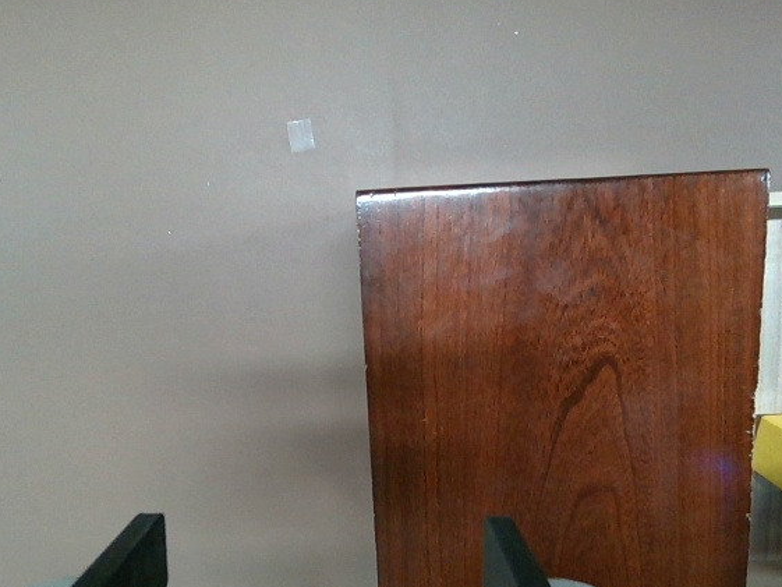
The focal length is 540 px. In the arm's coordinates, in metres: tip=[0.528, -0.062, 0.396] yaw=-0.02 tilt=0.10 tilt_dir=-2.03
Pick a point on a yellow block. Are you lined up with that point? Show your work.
Yellow block: pixel (778, 439)
Where the gripper would land: (366, 315)
Offset right in the picture ≈ 0.323 m
Offset up in the picture ≈ -0.079 m
Picture right, in the arm's axes = (cos(yaw), sin(yaw)) = (cos(-0.02), sin(-0.02)) = (1.000, -0.020)
Picture up, in the arm's axes = (-sin(yaw), cos(yaw)) = (0.020, 1.000)
Move = offset right × picture right + offset up × picture up = 0.323 × (1.000, -0.020) + (-0.079) × (0.020, 1.000) = (0.321, -0.085) m
New position = tip + move = (0.528, -0.062) + (0.321, -0.085) = (0.849, -0.147) m
Length of the move = √(0.321² + (-0.085)²) = 0.332 m
Lined up (within 0.02 m)? 0.332 ≥ 0.02, so no
